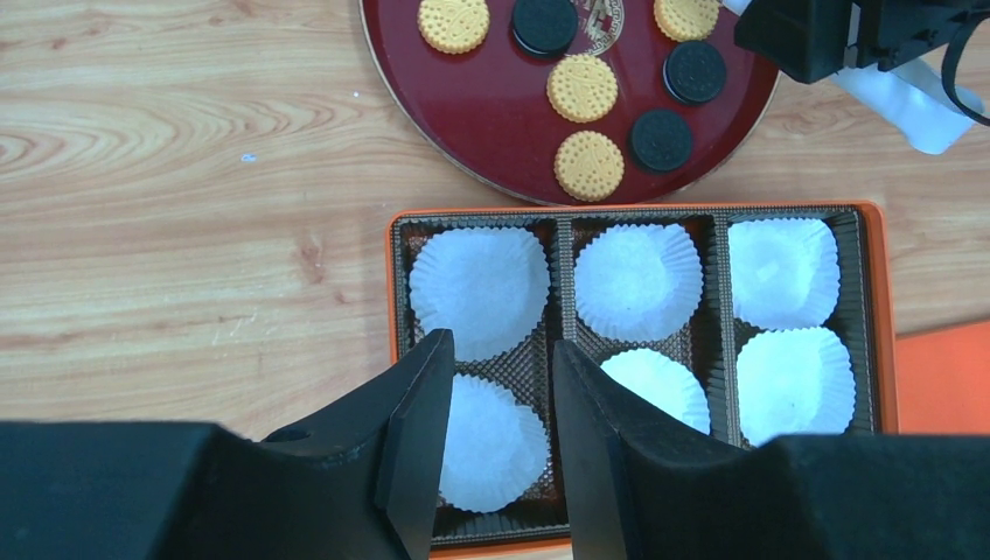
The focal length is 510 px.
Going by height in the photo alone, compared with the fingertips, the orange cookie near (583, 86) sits higher.
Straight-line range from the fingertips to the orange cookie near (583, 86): 0.26 m.
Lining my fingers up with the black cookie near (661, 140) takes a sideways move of 0.11 m to the right.
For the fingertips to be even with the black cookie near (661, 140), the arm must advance 0.22 m.
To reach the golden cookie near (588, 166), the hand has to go right.
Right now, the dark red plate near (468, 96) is 0.25 m from the gripper tips.
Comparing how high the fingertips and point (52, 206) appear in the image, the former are lower.
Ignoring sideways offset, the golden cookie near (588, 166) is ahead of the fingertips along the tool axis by 0.20 m.
